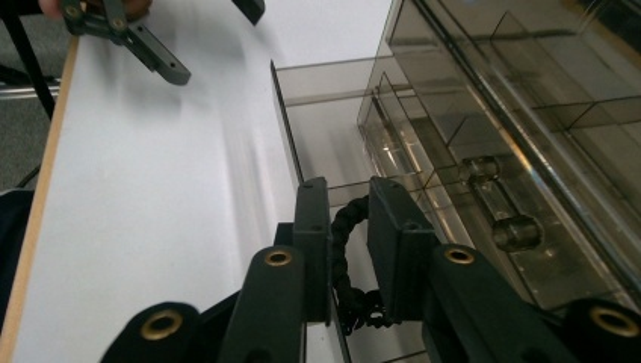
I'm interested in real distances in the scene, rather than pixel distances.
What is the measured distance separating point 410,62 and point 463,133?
0.168ft

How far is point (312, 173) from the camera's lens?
213 millimetres

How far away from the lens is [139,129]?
21.7cm

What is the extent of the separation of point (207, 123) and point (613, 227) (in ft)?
0.71

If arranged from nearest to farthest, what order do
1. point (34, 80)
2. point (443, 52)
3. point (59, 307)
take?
point (443, 52) < point (59, 307) < point (34, 80)

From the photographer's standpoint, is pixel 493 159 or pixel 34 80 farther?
pixel 34 80

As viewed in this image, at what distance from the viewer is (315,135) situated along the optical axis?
23.1cm

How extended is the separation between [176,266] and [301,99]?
0.374 feet

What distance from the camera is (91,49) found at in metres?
0.25

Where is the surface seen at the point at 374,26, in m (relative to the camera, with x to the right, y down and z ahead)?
(0.053, -0.151, 0.319)

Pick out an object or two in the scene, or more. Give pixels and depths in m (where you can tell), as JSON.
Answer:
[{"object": "pulled-out lowest drawer", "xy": [333, 152], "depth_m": 0.225}, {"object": "black braided cord", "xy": [340, 250]}]

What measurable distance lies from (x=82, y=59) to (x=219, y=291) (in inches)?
8.37

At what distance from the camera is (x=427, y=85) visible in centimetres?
14.8

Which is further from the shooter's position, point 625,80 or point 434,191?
point 625,80

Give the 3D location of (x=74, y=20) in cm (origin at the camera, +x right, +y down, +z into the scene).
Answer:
(-14.2, -9.3, 18.9)

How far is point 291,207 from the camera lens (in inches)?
7.75

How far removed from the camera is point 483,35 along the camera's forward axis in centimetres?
18.7

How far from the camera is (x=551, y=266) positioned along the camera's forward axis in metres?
0.10
